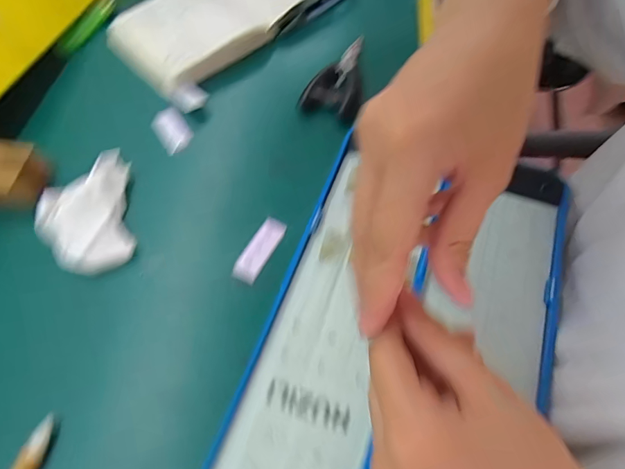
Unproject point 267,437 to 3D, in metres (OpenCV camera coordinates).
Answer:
(-0.027, 0.122, 0.249)

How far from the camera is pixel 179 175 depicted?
472 millimetres

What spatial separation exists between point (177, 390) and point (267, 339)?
268mm

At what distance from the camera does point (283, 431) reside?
25.0 centimetres

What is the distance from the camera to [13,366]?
0.395m

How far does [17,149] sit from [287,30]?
279 mm

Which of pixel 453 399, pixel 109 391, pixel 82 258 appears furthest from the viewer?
pixel 109 391

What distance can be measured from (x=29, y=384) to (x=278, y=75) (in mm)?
399

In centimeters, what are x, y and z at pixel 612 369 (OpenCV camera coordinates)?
(15.8, 7.1, 21.8)

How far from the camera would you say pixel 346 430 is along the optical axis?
24.7 cm

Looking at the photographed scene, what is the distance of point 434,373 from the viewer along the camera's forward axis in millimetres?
173

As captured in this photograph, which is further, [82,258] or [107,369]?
[107,369]

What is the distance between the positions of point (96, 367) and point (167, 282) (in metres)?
0.116

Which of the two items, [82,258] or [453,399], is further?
[82,258]

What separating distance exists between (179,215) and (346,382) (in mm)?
314

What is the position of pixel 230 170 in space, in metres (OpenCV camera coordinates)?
(-0.097, -0.076, 0.492)

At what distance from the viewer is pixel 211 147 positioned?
18.35 inches

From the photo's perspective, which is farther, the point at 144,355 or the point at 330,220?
the point at 144,355

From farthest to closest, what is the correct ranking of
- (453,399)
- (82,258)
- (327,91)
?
1. (327,91)
2. (82,258)
3. (453,399)

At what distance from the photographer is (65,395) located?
422mm

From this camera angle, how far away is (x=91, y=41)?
0.445 metres

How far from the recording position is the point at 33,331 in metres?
0.412

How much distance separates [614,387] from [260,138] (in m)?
0.393
